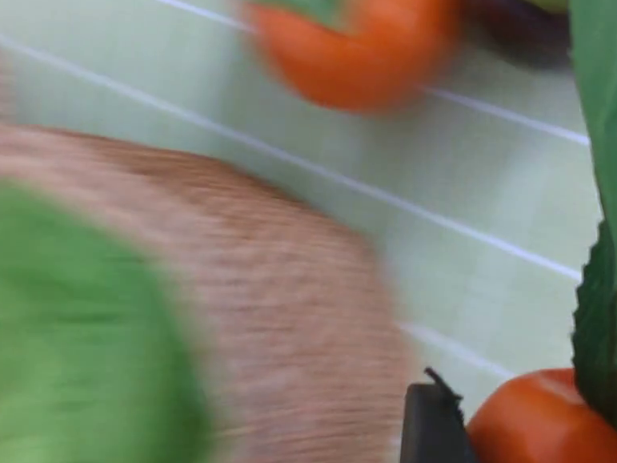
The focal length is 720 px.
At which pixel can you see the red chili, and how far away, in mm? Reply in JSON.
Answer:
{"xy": [586, 455], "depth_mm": 87}

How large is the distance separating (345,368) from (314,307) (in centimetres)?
2.5

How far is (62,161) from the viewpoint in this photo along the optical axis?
213 millimetres

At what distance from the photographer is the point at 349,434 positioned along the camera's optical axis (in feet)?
0.772

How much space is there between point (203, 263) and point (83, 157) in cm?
5.3

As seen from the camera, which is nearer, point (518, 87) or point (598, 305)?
point (598, 305)

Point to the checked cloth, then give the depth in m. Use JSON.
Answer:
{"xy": [490, 167], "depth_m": 0.285}

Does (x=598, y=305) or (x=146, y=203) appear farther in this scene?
(x=146, y=203)

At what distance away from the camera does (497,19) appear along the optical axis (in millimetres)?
231

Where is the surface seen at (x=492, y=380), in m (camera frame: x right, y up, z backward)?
(0.072, -0.059, -0.283)

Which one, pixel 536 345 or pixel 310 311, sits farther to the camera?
pixel 536 345

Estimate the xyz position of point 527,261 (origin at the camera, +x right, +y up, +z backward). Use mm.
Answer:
(84, -12, -278)

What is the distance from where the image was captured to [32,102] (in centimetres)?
40.1

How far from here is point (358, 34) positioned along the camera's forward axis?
0.242 meters

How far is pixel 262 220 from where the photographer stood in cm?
22.5

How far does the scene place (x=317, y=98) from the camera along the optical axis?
0.256 metres

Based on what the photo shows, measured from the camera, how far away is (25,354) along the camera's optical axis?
0.314 meters

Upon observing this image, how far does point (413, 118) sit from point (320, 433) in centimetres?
13.9

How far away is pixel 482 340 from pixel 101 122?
0.222 meters
